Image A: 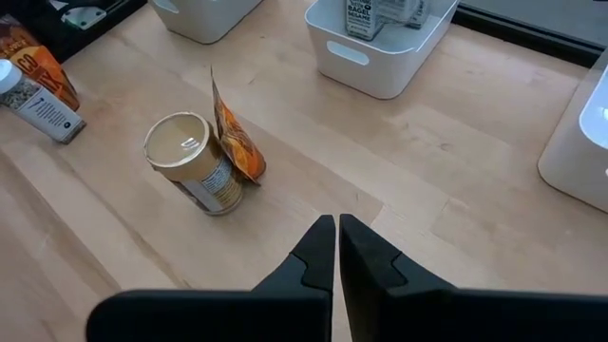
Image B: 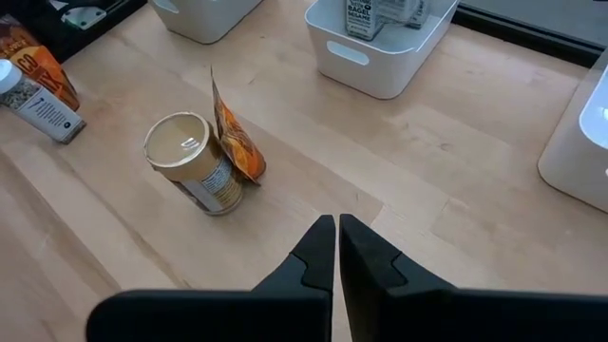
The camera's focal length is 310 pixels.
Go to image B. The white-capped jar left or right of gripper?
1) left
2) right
1)
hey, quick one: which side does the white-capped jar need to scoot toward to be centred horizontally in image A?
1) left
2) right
2)
